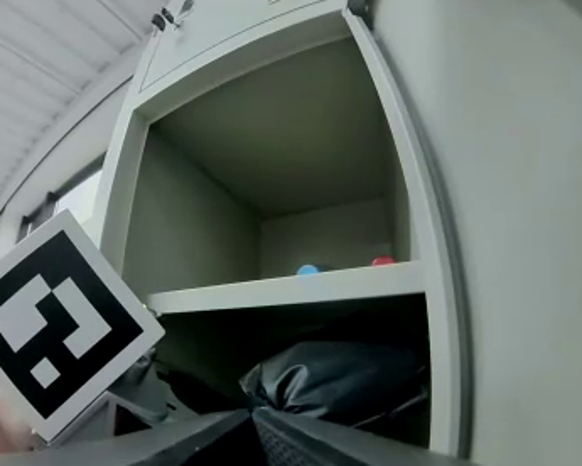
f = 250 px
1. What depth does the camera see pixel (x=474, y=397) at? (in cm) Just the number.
7.9
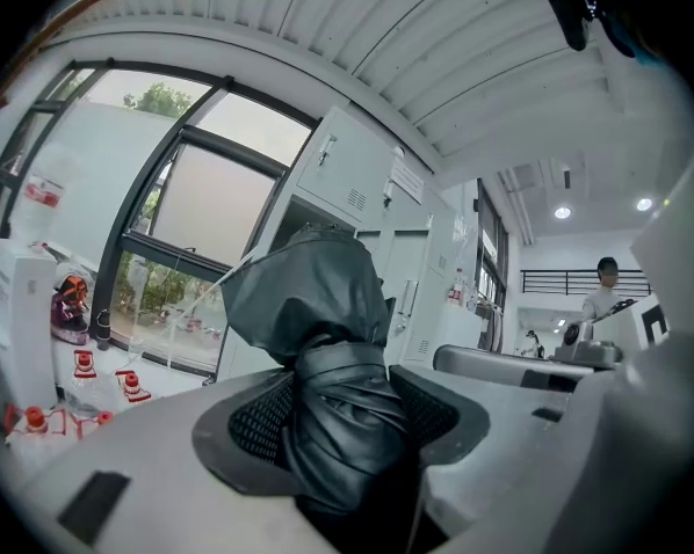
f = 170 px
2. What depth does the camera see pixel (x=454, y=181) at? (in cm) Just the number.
159.7
